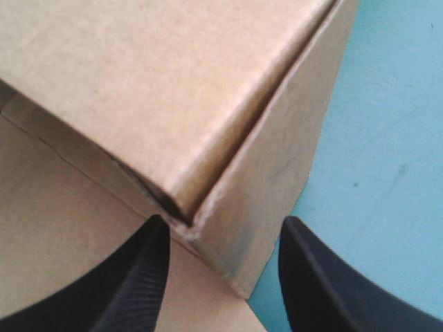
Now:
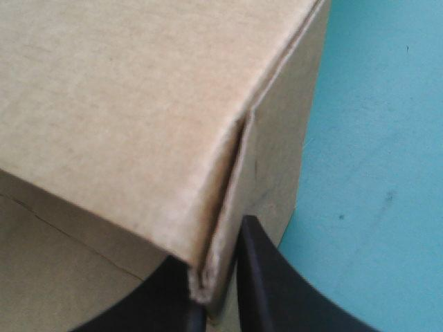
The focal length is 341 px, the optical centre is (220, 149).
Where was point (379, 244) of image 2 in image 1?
[390, 212]
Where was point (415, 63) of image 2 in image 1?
[439, 42]
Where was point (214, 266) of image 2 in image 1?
moved
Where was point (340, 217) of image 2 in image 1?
[355, 185]
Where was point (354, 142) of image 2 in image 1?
[373, 114]
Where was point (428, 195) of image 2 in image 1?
[440, 170]
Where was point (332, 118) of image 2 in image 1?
[354, 89]
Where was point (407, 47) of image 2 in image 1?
[432, 26]
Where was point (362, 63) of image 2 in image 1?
[387, 37]
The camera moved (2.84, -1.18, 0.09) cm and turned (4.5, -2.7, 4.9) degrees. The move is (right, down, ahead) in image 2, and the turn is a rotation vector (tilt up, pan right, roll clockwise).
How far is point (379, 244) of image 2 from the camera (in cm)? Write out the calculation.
Match in image 1: (390, 212)
Lens distortion: small
With the camera's turn undone = (390, 212) rotated by (-4.5, 2.7, -4.9) degrees = (420, 226)
Shift in x = 420 − 379 = 41 px
Pixels from centre = 420 − 220 = 200 px
Depth = (focal length × move right − pixels from centre × move ahead) / shift = (341 × 2.84 − 200 × 0.09) / 41 = (968.44 − 18) / 41 = 950.44 / 41 = 23.2 cm
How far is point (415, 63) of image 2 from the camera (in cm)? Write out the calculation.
Match in image 1: (439, 42)
Lens distortion: small
With the camera's turn undone = (439, 42) rotated by (-4.5, 2.7, -4.9) degrees = (448, 49)
Shift in x = 448 − 415 = 33 px
Pixels from centre = 448 − 220 = 228 px
Depth = (focal length × move right − pixels from centre × move ahead) / shift = (341 × 2.84 − 228 × 0.09) / 33 = (968.44 − 20.52) / 33 = 947.92 / 33 = 28.7 cm
